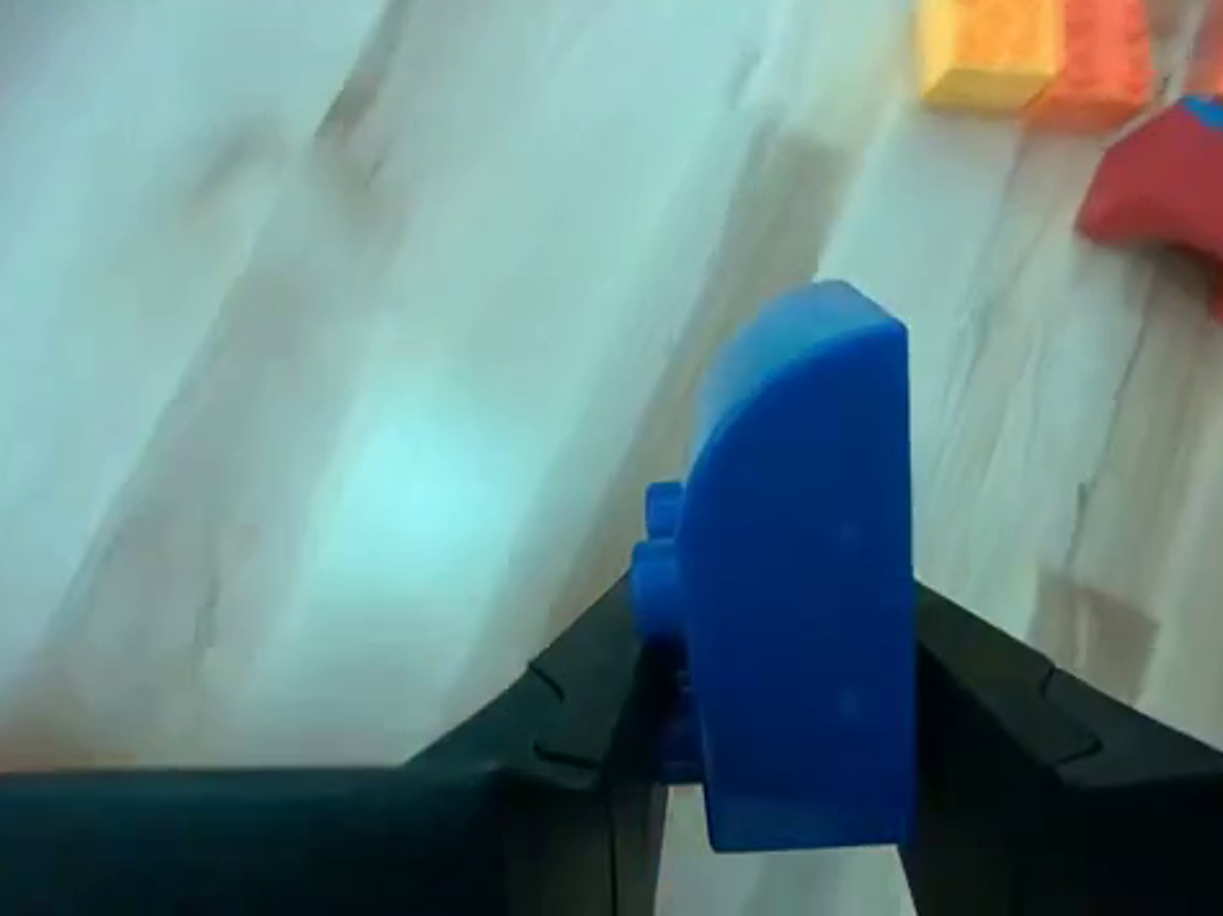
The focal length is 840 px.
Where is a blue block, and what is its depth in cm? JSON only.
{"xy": [772, 563], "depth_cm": 7.4}
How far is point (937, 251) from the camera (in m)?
0.23
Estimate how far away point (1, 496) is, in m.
0.18
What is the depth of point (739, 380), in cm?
7.6
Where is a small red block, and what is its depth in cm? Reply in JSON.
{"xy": [1193, 192], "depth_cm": 21.8}
